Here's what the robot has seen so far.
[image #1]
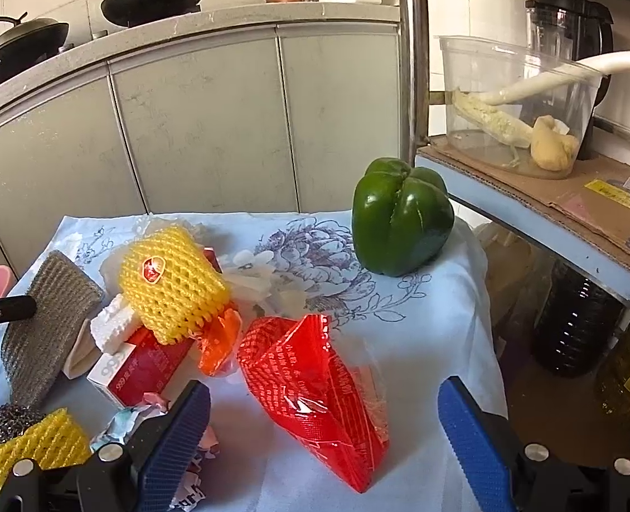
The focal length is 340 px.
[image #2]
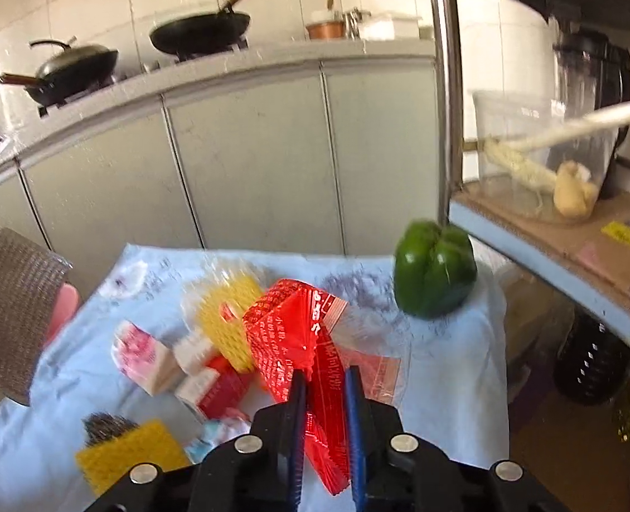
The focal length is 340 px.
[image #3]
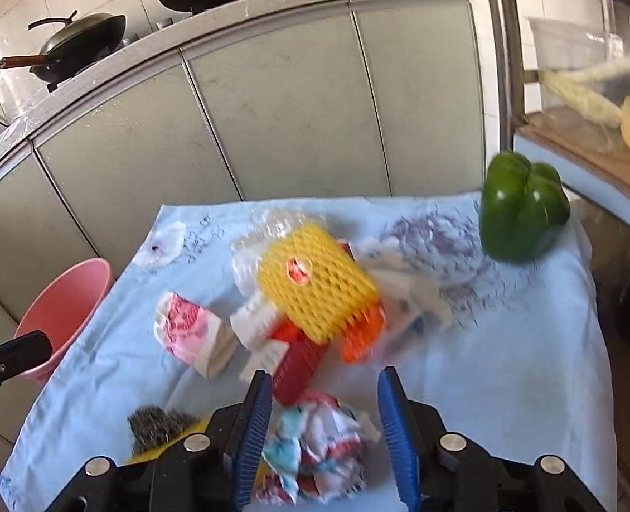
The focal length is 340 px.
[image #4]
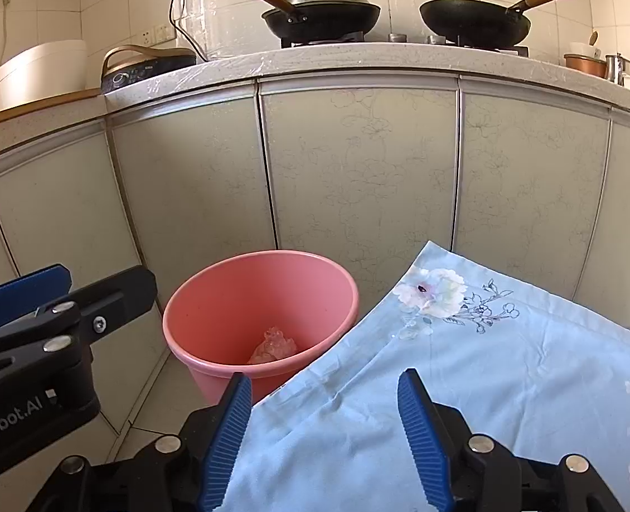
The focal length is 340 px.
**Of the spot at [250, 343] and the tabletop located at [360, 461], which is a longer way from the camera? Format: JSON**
{"result": "spot at [250, 343]"}

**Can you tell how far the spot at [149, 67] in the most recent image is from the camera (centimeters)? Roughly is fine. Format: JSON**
{"result_cm": 71}

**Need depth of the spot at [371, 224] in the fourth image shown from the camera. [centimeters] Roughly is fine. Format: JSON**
{"result_cm": 73}

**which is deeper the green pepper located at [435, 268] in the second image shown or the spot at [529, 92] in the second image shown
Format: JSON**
{"result": "spot at [529, 92] in the second image shown"}

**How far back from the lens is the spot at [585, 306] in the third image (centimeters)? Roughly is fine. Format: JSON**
{"result_cm": 20}

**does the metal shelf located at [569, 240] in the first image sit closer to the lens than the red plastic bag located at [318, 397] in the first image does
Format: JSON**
{"result": false}

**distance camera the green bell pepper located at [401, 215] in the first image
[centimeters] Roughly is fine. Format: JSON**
{"result_cm": 23}

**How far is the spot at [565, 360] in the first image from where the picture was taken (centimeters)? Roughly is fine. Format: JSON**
{"result_cm": 51}

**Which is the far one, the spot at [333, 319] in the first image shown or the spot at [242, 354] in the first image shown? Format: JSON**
{"result": "spot at [333, 319] in the first image shown"}

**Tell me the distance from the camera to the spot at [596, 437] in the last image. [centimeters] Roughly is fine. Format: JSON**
{"result_cm": 18}

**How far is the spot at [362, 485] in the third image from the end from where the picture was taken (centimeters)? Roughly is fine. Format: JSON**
{"result_cm": 6}

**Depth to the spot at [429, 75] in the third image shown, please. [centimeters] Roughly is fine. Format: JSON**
{"result_cm": 80}

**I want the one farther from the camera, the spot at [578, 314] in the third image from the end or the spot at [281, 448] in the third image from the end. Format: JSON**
{"result": "spot at [578, 314] in the third image from the end"}

